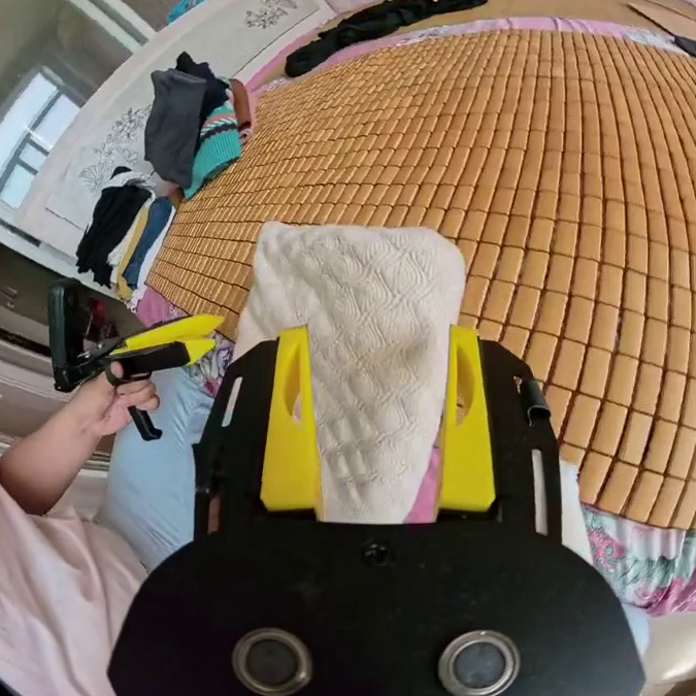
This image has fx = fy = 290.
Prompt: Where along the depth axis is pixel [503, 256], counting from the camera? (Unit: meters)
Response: 0.231m

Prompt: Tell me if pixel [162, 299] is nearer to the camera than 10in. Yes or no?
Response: no

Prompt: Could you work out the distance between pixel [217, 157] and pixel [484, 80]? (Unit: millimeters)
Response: 671mm

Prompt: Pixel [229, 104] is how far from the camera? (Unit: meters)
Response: 0.588m

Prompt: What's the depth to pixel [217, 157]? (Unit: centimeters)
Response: 63.3cm

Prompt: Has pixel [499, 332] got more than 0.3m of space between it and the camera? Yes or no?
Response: no

